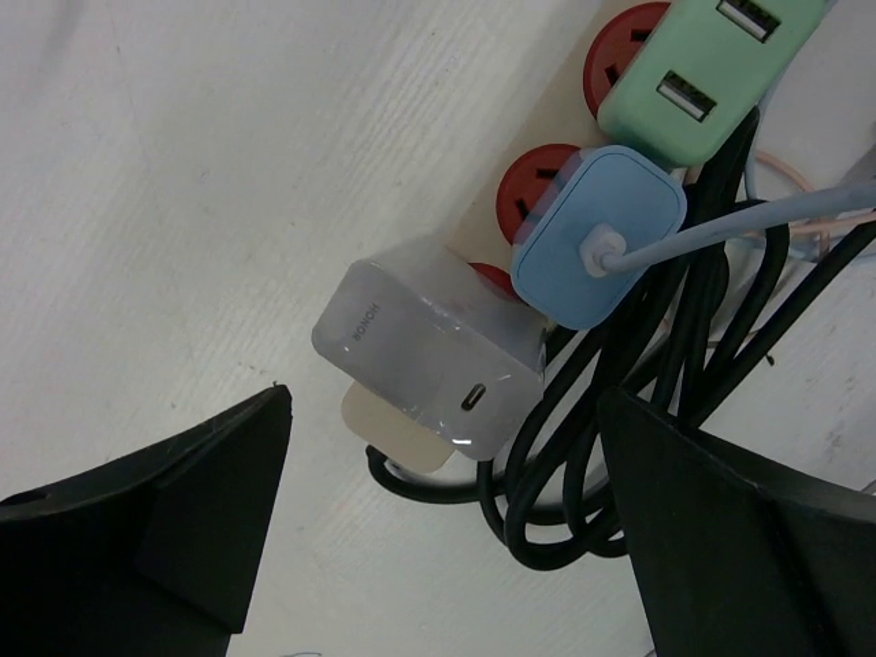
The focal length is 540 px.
Operator: Any idea how wide the white charger block at (420, 329) is?
Robot: It measures about 5 cm.
